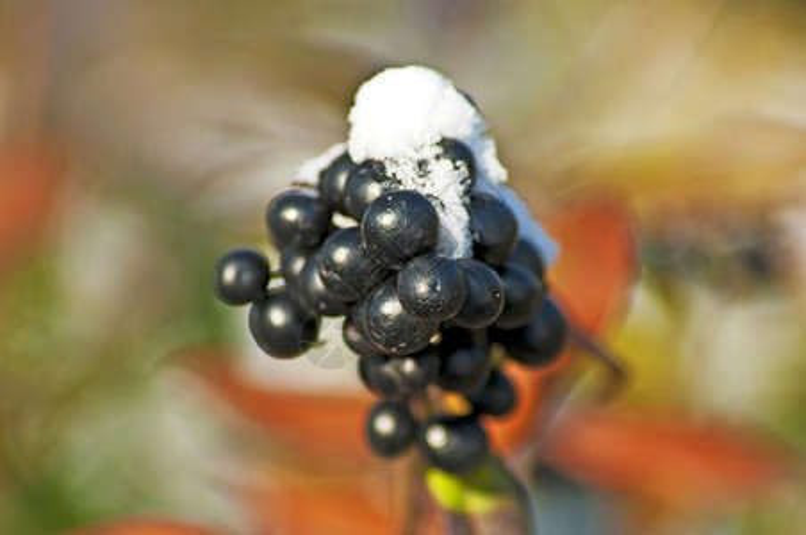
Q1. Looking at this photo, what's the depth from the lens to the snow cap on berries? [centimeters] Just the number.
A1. 12.1

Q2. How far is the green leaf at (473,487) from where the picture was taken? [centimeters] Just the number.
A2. 13.8

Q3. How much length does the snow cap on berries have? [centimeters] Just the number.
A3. 2.2

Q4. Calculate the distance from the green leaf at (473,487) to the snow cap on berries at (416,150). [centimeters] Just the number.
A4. 3.6

